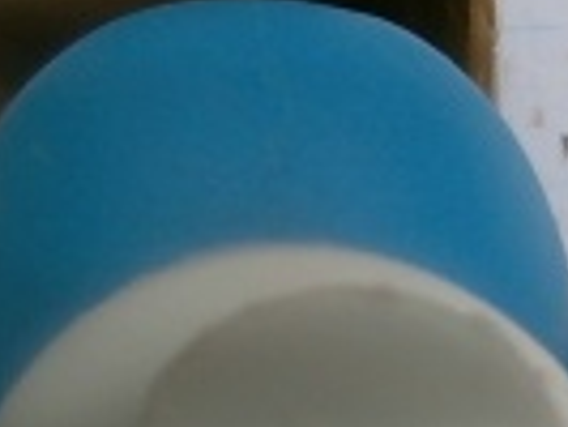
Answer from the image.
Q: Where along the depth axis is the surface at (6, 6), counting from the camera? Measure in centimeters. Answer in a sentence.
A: By my estimate, the surface at (6, 6) is 17.8 centimetres from the camera.
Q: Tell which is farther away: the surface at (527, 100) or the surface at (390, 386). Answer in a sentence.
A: Checking the surface at (527, 100) against the surface at (390, 386), the farther from the camera turns out to be the surface at (527, 100).
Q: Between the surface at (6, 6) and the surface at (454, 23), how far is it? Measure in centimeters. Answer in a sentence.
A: The actual distance between the surface at (454, 23) and the surface at (6, 6) is close to 8.5 centimetres.
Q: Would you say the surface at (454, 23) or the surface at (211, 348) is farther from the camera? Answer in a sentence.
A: Between the surface at (211, 348) and the surface at (454, 23), the one that lies farther from the camera is the surface at (454, 23).
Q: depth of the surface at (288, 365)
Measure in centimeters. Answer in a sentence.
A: Measured from the camera, the surface at (288, 365) is 5.8 centimetres away.
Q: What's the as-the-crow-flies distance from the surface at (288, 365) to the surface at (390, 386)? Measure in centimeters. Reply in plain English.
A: Straight-line distance, the surface at (288, 365) to the surface at (390, 386): 0.6 centimetres.
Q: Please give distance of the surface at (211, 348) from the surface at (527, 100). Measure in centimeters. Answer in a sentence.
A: The estimated distance from the surface at (527, 100) to the surface at (211, 348) is 30.2 centimetres.
